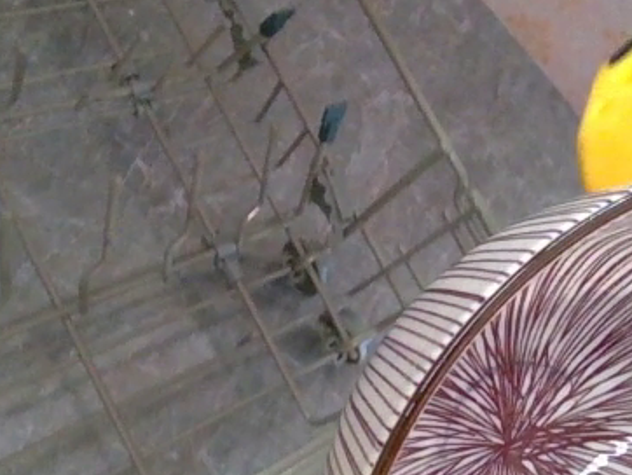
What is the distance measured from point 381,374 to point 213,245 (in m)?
0.328

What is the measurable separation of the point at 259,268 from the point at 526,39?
15.98 inches

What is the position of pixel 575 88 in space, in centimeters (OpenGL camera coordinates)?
(24.9, 14.2, -66.2)

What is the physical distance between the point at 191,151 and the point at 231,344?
0.410 ft

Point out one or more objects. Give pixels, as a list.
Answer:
- wire rack (103, 140)

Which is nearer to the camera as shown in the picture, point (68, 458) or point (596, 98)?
point (596, 98)

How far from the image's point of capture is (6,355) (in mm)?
341

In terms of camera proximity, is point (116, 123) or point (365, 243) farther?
point (365, 243)

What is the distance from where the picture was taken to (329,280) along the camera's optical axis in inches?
17.22

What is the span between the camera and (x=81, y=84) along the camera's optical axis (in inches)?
16.58

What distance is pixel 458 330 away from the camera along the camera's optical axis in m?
0.078

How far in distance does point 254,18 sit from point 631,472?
16.89 inches

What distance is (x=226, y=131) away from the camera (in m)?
0.449

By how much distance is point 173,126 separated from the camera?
17.13 inches

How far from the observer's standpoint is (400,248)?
1.547 feet

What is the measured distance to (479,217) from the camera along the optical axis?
51.0 cm

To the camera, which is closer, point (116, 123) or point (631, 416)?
point (631, 416)

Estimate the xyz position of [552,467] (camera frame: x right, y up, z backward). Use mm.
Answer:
(50, -48, -139)
